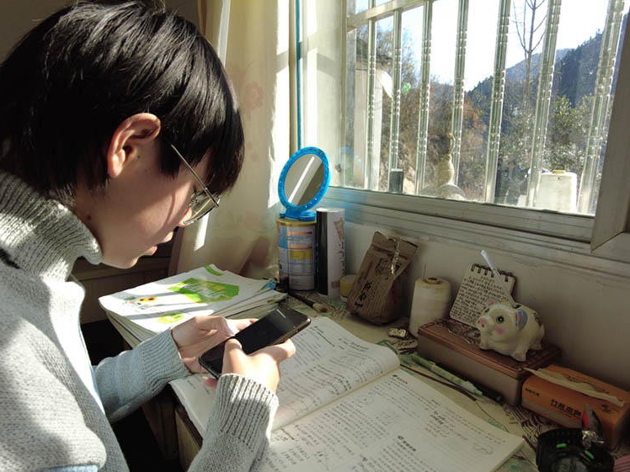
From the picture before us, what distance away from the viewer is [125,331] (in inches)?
31.6

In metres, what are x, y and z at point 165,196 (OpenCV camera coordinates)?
(-0.18, -0.05, 0.47)

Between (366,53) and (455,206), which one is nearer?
(455,206)

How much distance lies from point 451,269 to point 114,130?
0.64m

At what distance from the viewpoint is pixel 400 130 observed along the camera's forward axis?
94cm

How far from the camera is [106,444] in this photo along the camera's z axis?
1.32 feet

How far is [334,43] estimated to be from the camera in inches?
42.8

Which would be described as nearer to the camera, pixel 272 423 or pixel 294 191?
pixel 272 423

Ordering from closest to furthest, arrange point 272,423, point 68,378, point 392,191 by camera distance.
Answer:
1. point 68,378
2. point 272,423
3. point 392,191

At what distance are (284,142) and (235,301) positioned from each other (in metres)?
0.51

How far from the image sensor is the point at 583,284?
23.5 inches

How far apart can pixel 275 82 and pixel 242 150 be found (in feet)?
2.03

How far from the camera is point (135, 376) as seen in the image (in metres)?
0.62

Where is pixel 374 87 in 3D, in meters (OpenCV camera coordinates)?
(0.15, -0.38, 1.00)

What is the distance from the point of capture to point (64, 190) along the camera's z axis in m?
0.40

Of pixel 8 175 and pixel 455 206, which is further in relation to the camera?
pixel 455 206

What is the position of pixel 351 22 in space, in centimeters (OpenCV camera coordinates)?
(10, -58, 104)

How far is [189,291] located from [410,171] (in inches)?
23.7

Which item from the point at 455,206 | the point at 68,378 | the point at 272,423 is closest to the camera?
the point at 68,378

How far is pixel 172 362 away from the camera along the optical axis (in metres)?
0.61

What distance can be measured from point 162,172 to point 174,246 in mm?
881

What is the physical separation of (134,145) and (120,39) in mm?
105

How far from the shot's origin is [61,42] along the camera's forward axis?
0.38 m
